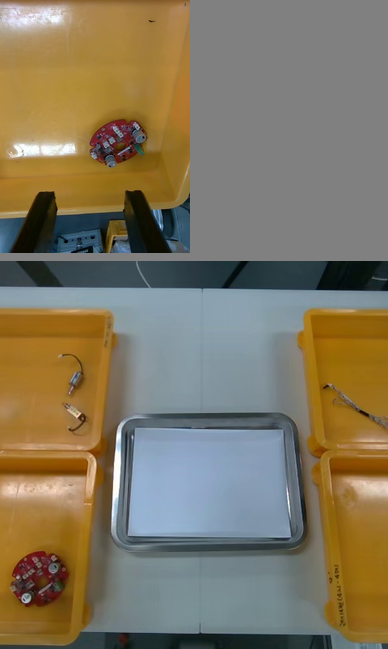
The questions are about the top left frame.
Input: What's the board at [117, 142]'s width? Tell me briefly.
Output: The real-world width of the board at [117, 142] is close to 93 millimetres.
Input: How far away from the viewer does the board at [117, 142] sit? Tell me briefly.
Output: From where the picture was taken, the board at [117, 142] is about 248 millimetres away.
